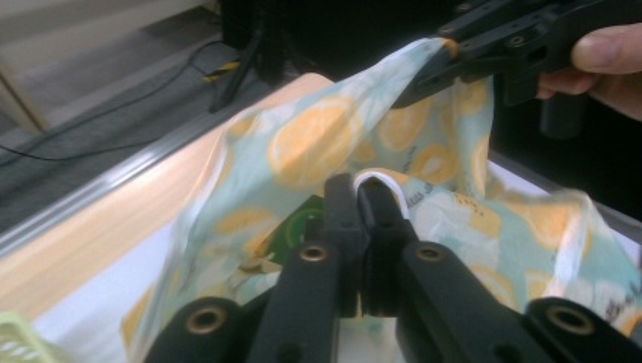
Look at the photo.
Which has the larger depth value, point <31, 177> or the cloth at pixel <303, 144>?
Point <31, 177> is the farther one.
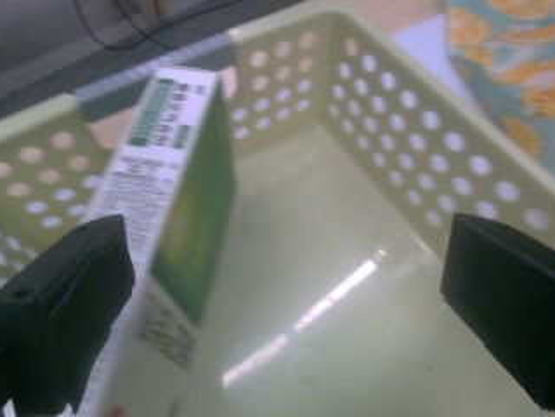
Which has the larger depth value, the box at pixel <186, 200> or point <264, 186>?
Point <264, 186> is the farther one.
